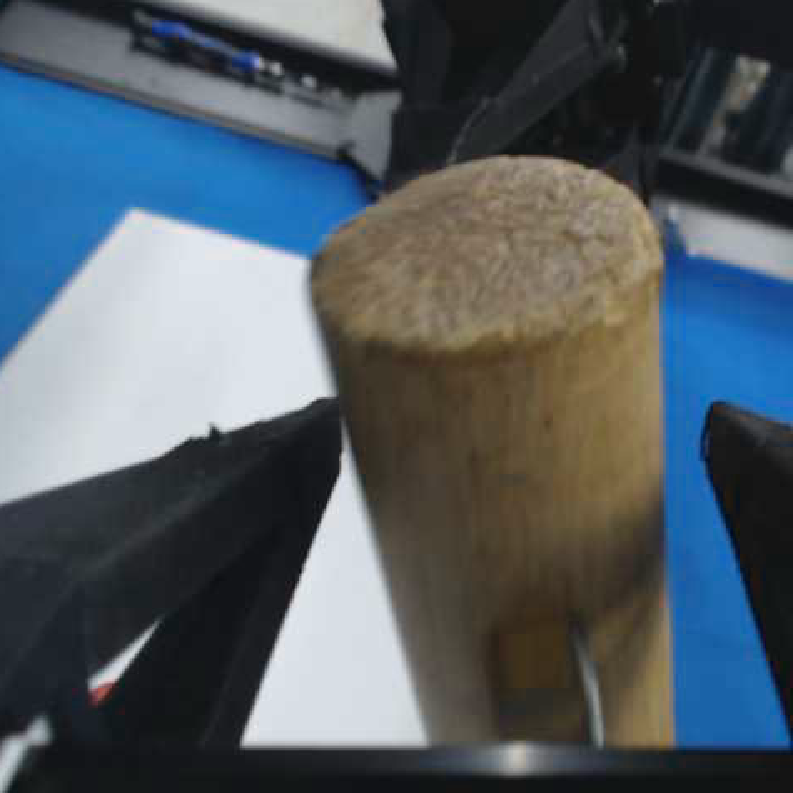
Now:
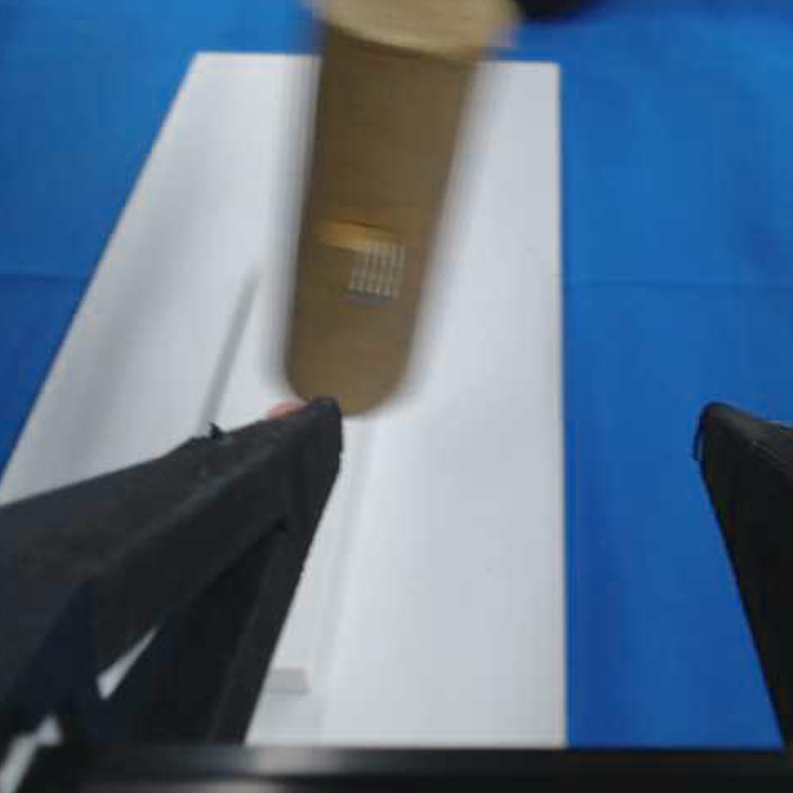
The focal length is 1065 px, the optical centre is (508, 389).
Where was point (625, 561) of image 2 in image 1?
out of view
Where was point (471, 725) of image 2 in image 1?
out of view
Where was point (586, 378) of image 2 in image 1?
hidden
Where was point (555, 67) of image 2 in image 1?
hidden
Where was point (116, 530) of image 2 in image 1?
on the gripper
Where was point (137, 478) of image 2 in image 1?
on the gripper
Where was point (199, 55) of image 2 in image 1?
[135, 207]
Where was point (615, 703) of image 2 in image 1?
out of view
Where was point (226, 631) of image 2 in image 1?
on the gripper
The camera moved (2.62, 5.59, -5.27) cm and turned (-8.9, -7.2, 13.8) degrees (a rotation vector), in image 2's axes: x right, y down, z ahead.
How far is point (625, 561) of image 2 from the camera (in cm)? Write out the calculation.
In image 1: out of view, so can't triangulate
Depth by eye ≈ 40.3 cm
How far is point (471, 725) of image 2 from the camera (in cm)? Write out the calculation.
In image 1: out of view, so can't triangulate
Depth by eye ≈ 35.2 cm
